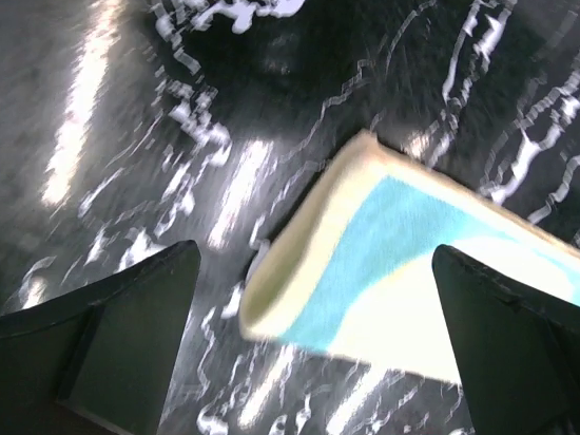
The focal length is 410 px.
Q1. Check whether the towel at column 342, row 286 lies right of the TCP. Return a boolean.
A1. true

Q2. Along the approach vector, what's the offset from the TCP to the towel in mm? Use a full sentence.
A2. The forward offset of the towel from the gripper's fingertips along the gripper's axis is 21 millimeters.

